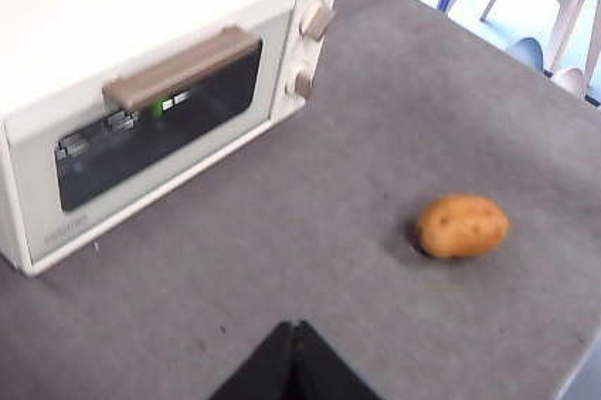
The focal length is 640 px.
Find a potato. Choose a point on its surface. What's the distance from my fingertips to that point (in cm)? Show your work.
Where the fingertips would meet: at (298, 368), depth ≈ 12.3 cm
Potato: at (462, 226), depth ≈ 62.7 cm
Forward = object depth - fingertip depth = 62.7 - 12.3 = 50.4 cm
Right of the fingertips ≈ 16.4 cm
Down from the fingertips ≈ -1.7 cm
Total distance = √(forward² + right² + down²) = √(50.4² + 16.4² + (-1.7)²) = 53.0 cm
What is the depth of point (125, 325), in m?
0.550
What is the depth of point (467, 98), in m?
0.845
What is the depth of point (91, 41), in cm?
45.8
